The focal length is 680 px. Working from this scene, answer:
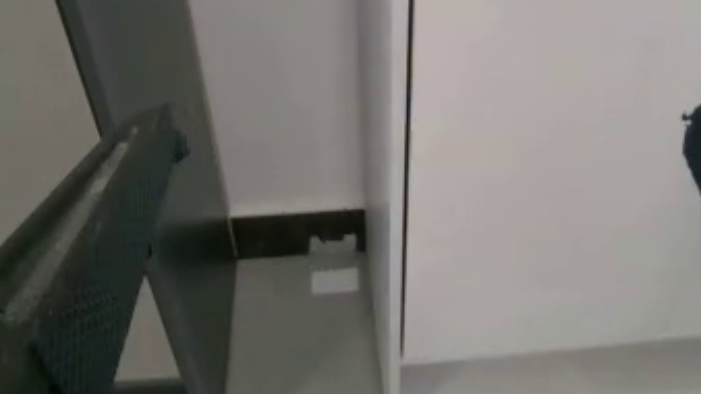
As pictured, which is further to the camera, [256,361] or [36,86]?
[256,361]

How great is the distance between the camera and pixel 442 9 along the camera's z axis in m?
0.377

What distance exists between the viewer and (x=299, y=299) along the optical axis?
2.749 ft

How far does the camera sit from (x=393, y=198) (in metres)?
0.478

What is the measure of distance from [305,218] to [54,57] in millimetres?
492

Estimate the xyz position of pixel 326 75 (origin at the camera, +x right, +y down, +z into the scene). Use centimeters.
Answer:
(-2.5, -12.7, 70.4)

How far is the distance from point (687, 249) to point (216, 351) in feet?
1.503

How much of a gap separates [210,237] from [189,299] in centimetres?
12.0

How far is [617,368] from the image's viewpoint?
2.414 ft

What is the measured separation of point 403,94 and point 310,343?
44.8 cm

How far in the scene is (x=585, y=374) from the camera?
0.734 metres

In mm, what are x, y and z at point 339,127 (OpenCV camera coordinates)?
(-12, -78, 753)

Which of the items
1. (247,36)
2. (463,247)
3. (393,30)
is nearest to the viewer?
(393,30)

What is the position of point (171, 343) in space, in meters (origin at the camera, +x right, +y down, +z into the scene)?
(-0.146, 0.118, 0.567)

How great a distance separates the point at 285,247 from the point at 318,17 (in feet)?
1.086

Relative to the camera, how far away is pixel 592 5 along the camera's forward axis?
380 mm

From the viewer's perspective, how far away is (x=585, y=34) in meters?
0.394

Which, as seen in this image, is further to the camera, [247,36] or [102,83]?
[247,36]

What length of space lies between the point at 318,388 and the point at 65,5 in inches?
20.28

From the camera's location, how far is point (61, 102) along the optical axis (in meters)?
0.400

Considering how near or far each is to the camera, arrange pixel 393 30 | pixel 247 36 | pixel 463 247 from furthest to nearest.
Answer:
pixel 247 36 → pixel 463 247 → pixel 393 30

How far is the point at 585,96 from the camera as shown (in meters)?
0.426

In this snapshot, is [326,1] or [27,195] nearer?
[27,195]
